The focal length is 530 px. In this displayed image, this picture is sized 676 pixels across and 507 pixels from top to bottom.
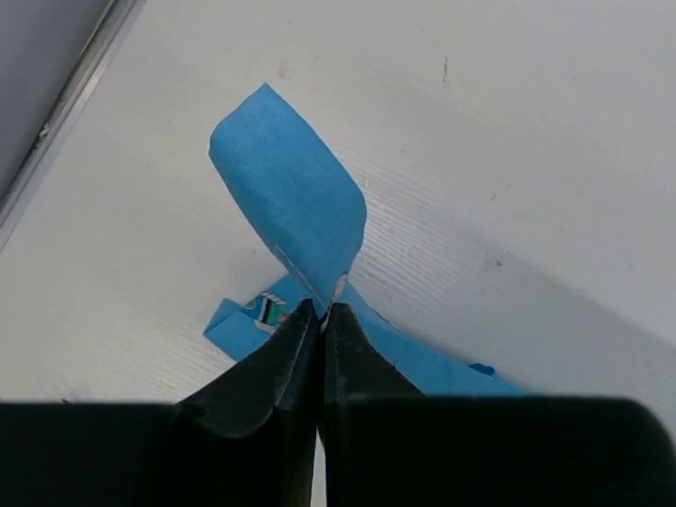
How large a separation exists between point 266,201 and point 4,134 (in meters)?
0.306

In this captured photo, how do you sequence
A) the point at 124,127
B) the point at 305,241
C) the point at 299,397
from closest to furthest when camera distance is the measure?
1. the point at 299,397
2. the point at 305,241
3. the point at 124,127

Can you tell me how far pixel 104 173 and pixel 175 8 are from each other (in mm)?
117

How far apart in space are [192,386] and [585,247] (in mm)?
277

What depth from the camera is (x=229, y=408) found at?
0.075m

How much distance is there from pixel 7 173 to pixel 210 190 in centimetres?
14.8

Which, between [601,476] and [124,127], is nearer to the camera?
[601,476]

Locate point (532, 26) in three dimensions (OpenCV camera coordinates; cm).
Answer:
(13.1, -15.2, 35.3)

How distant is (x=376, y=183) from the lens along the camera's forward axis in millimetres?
350

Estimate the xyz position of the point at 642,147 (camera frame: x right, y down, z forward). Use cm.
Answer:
(20.8, -7.2, 35.7)

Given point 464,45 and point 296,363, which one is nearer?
point 296,363

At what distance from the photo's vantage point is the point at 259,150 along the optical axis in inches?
5.13

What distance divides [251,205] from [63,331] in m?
0.272

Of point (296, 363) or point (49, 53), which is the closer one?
point (296, 363)

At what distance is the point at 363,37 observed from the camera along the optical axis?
0.349m

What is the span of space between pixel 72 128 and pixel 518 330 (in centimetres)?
32.2

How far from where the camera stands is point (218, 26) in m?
0.347

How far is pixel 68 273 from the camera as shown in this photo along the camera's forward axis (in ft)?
1.134

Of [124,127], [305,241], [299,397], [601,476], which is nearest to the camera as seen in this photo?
[601,476]

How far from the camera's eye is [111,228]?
34.6 cm

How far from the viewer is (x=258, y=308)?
34.5cm

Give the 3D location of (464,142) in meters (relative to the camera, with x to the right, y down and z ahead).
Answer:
(0.084, -0.074, 0.351)

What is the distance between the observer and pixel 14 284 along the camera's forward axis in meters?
0.345
